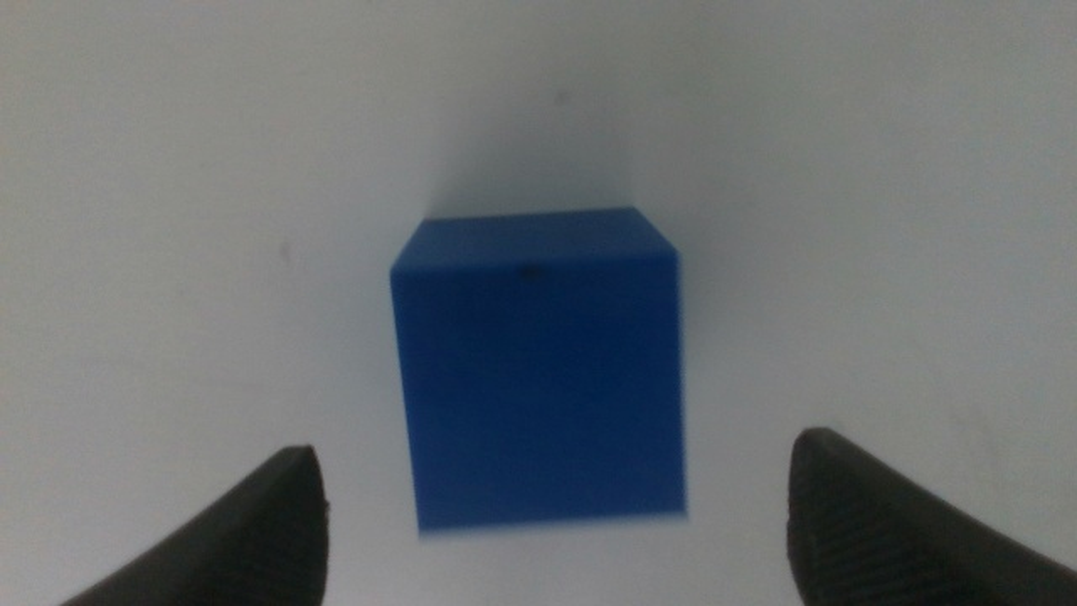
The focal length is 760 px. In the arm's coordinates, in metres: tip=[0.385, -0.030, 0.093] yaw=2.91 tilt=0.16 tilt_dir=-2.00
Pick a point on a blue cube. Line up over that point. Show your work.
Blue cube: pixel (542, 366)
Going straight down, the gripper lands at: (563, 442)
Offset right in the image ≈ -0.003 m
Offset up in the image ≈ 0.015 m
Image right, in the arm's axes = (cos(yaw), sin(yaw)) = (cos(2.91), sin(2.91)) = (-0.973, 0.230)
Image up, in the arm's axes = (-sin(yaw), cos(yaw)) = (-0.230, -0.973)
Move = offset right · image right + offset up · image up = -0.003 · (-0.973, 0.230) + 0.015 · (-0.230, -0.973) = (-0.001, -0.015) m
Target = tip + move = (0.385, -0.030) + (-0.001, -0.015) = (0.384, -0.045) m
Distance to move = √((-0.001)² + (-0.015)²) = 0.015 m
Lined up already (within 0.02 m)? 0.015 < 0.02, so yes
